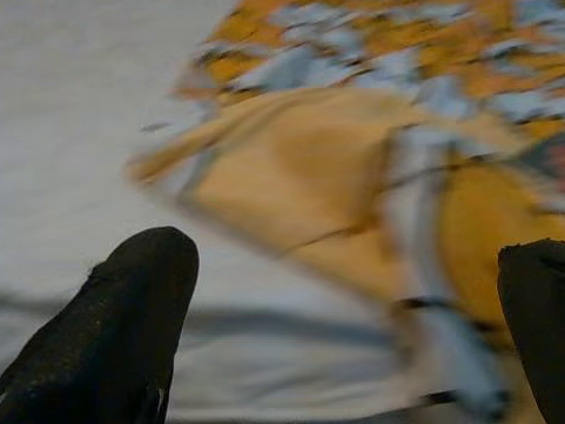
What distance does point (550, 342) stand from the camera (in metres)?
0.078

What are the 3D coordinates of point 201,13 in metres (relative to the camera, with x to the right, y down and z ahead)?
(-0.158, -0.388, 0.970)

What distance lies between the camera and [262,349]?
0.323 metres

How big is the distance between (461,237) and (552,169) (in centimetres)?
21.0

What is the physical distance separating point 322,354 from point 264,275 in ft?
0.227

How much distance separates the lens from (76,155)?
1.665 feet

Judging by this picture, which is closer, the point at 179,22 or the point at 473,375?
the point at 473,375

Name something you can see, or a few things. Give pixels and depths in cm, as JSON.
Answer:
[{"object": "white sheet", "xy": [47, 115], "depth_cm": 59.9}]

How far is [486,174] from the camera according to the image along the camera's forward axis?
292mm

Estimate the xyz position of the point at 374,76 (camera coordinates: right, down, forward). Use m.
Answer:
(0.119, -0.174, 0.628)

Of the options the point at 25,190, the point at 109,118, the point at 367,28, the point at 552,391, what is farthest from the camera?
the point at 367,28

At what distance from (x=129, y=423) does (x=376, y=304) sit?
251 millimetres

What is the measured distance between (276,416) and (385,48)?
589mm

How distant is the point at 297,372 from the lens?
31.7 centimetres

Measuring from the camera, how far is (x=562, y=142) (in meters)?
0.449

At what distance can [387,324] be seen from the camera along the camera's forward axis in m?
0.298

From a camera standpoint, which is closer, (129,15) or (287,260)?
(287,260)

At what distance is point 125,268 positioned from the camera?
82 millimetres
